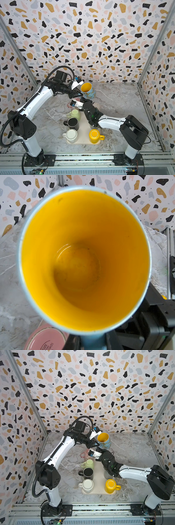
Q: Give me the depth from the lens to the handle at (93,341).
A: about 0.070 metres
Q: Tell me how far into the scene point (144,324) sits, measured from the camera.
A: about 0.094 metres
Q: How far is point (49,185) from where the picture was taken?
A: about 0.597 metres
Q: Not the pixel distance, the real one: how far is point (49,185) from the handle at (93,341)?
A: about 0.736 metres
